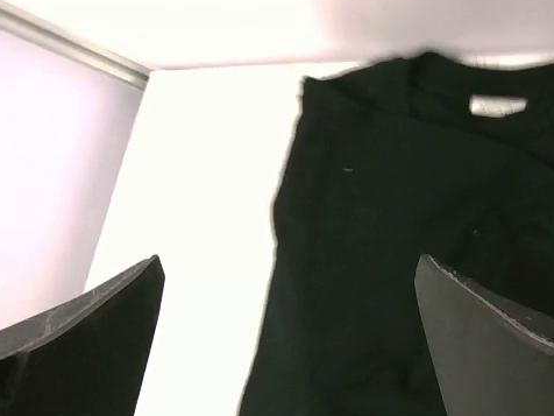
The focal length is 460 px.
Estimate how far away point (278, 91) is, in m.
0.469
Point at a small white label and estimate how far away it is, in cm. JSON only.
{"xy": [483, 106], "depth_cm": 31.2}
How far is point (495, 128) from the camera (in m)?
0.302
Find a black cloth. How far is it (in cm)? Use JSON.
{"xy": [540, 201], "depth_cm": 26.6}
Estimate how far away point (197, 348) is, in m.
0.462
